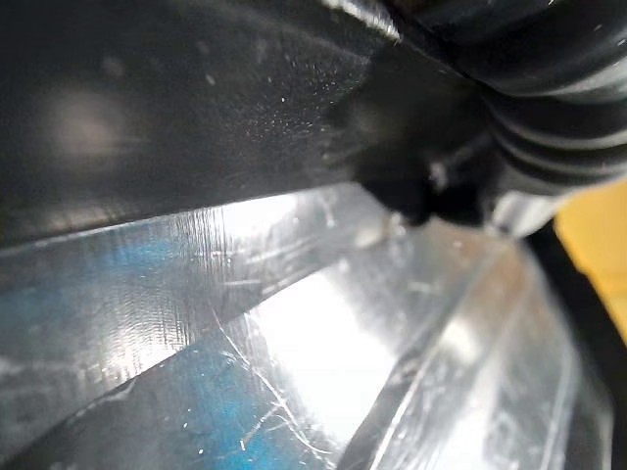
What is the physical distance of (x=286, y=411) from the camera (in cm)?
7.9

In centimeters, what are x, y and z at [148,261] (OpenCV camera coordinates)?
(-4.0, 0.4, 6.9)

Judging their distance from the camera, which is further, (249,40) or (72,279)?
(72,279)

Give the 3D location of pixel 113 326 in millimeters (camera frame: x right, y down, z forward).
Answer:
(-43, 17, 61)

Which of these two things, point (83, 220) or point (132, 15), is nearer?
point (132, 15)

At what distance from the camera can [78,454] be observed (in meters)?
0.053

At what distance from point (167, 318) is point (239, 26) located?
2.35 inches

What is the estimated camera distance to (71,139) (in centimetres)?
4.3

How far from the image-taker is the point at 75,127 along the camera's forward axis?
0.041 m

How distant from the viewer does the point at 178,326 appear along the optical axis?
69 mm

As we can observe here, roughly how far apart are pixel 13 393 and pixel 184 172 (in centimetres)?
4.8

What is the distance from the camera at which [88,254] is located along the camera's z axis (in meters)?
0.062

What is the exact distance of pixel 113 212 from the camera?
64 mm

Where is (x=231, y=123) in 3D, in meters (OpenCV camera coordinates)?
(-0.017, -0.022, 0.054)

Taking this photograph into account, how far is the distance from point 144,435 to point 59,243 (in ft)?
0.138

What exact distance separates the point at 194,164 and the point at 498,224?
10.7cm

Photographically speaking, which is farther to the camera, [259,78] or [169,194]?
[169,194]

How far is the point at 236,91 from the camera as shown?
48 mm

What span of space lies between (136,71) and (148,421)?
6.2cm

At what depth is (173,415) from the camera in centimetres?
6.2

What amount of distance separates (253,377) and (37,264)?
0.171 ft
